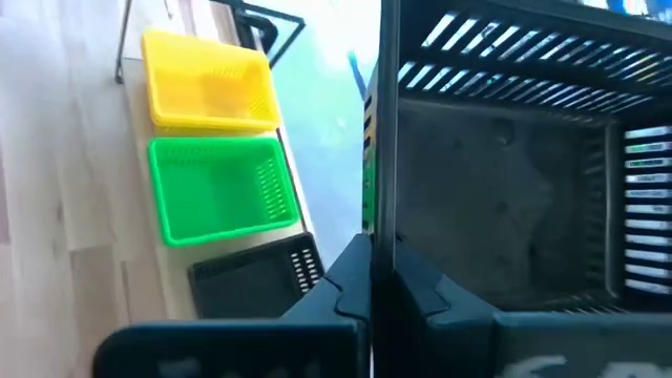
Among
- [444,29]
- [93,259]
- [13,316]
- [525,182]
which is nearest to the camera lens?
[444,29]

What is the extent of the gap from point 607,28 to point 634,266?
0.532 feet

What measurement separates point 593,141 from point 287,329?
273mm

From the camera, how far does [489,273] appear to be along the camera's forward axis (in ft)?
0.689

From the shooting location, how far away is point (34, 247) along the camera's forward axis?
0.350 meters

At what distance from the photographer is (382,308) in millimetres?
90

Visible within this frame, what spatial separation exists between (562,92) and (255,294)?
0.380m

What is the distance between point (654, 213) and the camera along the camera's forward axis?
21.4 centimetres

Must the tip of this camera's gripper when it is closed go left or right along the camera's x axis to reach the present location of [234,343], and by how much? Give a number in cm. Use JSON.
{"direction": "left", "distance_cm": 2.1}

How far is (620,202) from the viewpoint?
0.758 ft

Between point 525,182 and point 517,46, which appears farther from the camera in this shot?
point 525,182

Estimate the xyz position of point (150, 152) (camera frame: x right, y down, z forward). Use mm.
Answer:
(-193, -38, 342)

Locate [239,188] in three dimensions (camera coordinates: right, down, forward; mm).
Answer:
(-138, -3, 463)

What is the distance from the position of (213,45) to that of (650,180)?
0.498 metres

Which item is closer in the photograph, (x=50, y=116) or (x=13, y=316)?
(x=13, y=316)

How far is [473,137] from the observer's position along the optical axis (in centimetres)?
21.3

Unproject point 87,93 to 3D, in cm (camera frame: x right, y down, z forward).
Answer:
(-32.5, -12.4, 43.1)

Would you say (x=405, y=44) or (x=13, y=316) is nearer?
(x=405, y=44)

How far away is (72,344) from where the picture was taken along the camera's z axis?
0.343 meters

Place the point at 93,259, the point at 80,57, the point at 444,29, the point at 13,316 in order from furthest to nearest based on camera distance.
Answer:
the point at 80,57 → the point at 93,259 → the point at 13,316 → the point at 444,29

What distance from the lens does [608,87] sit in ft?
0.647

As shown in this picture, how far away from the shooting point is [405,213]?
0.647ft

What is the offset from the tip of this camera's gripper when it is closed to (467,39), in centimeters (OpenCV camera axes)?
(4.8, -8.9, 4.8)

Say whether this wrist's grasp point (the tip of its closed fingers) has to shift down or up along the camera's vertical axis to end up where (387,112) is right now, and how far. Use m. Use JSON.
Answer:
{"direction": "up", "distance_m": 0.041}

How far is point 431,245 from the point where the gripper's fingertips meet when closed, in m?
0.102

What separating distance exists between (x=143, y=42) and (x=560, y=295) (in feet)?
1.635

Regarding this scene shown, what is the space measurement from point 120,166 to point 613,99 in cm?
49.9
